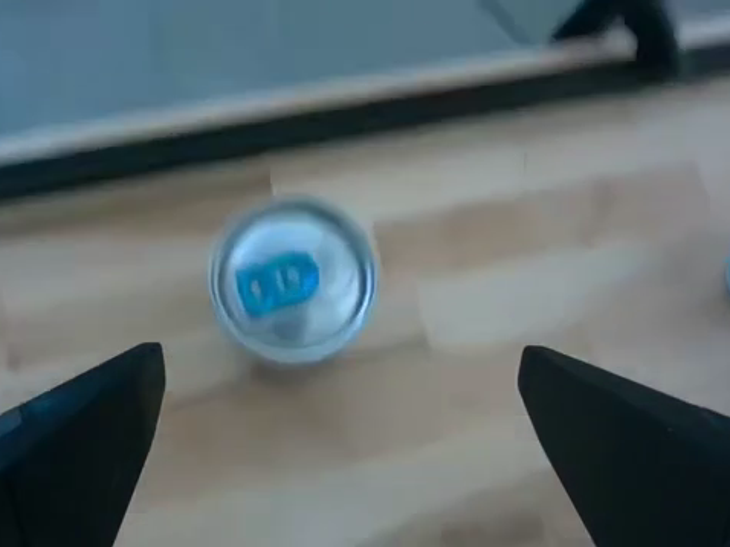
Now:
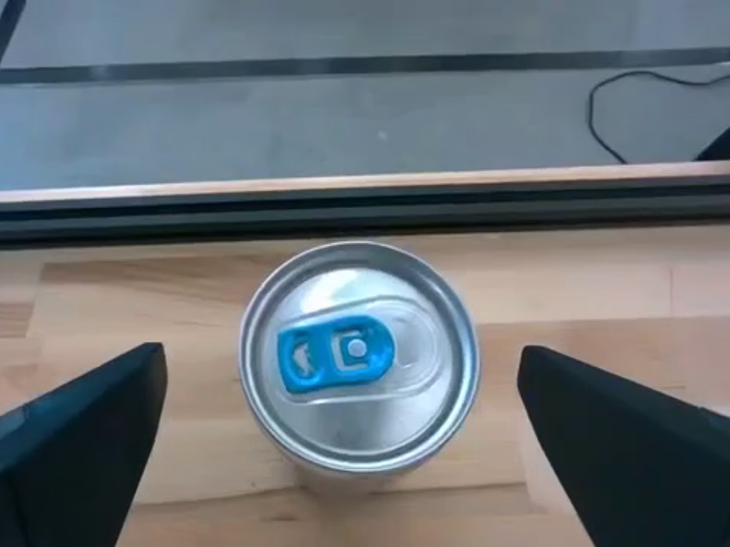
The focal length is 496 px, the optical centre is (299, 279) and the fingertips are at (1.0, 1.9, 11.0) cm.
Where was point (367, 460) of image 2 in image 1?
[310, 349]
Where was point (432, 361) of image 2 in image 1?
[346, 275]
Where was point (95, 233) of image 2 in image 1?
[21, 189]
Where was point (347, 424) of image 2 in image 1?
[293, 328]
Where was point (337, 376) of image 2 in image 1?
[283, 299]
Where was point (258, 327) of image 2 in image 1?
[220, 277]
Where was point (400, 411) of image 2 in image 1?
[329, 311]
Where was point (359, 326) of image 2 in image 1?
[293, 262]
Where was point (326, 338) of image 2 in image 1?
[271, 275]
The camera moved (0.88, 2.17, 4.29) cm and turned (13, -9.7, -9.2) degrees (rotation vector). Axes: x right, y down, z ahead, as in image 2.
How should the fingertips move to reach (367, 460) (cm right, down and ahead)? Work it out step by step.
In image 1: (310, 349)
Lens distortion: small
Without the rotation = (310, 349) rotated by (-13, 9.7, 9.2) degrees = (377, 480)
Disparity in y = 480 - 460 = 20 px
Pixels from centre = 480 - 279 = 201 px
Depth = (focal length * move down - pixels from centre * move ahead) / disparity = (496 * 2.17 - 201 * 4.29) / 20 = (1076.32 - 862.29) / 20 = 214.03 / 20 = 10.7 cm
Right of the camera = (x - centre x) * depth / focal length = (367 - 299) * 10.7 / 496 = 1.5 cm
Down from the camera = (y - centre y) * depth / focal length = (460 - 279) * 10.7 / 496 = 3.9 cm
From the fingertips = (right, down, depth) - fingertips = (1.5, 3.9, 10.7) - (1.0, 1.9, 11.0) = (0.5, 2.0, -0.3) cm
If I closed now, would that point be between the fingertips? no
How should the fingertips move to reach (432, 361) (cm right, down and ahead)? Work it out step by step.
In image 1: (346, 275)
Lens distortion: small
Without the rotation = (346, 275) rotated by (-13, 9.7, 9.2) degrees = (426, 406)
Disparity in y = 406 - 361 = 45 px
Pixels from centre = 406 - 279 = 127 px
Depth = (focal length * move down - pixels from centre * move ahead) / disparity = (496 * 2.17 - 127 * 4.29) / 45 = (1076.32 - 544.83) / 45 = 531.49 / 45 = 11.8 cm
Right of the camera = (x - centre x) * depth / focal length = (432 - 299) * 11.8 / 496 = 3.2 cm
Down from the camera = (y - centre y) * depth / focal length = (361 - 279) * 11.8 / 496 = 2.0 cm
From the fingertips = (right, down, depth) - fingertips = (3.2, 2.0, 11.8) - (1.0, 1.9, 11.0) = (2.2, 0.1, 0.8) cm
If I closed now, would that point be between the fingertips? maybe
